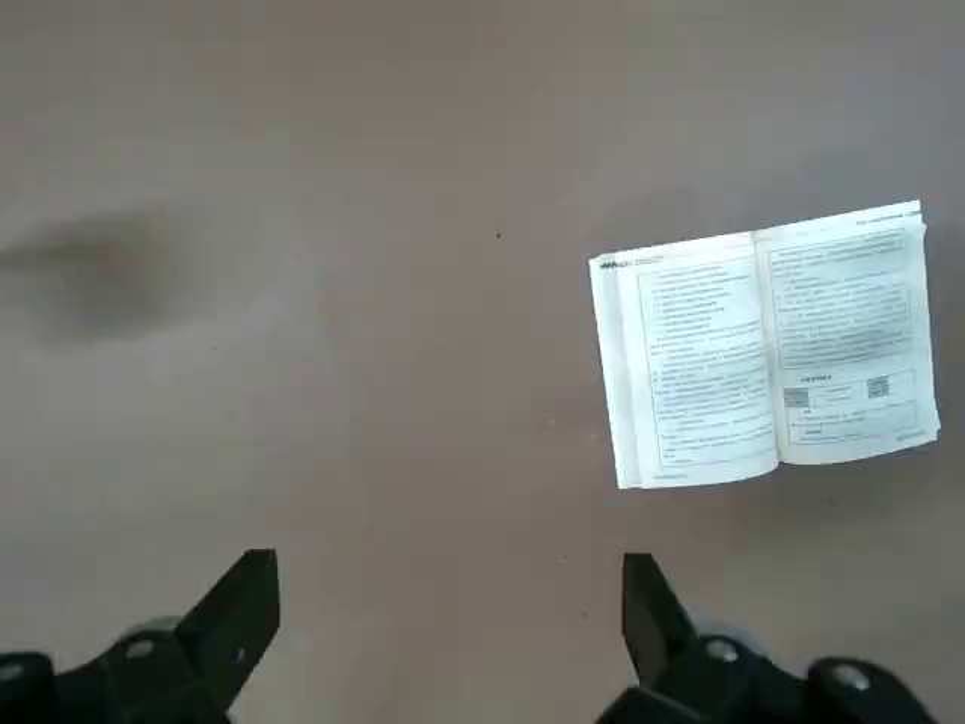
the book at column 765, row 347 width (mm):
236
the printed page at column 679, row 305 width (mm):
156
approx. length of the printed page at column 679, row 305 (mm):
237
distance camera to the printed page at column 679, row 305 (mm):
551
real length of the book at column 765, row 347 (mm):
344
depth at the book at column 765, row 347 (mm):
577
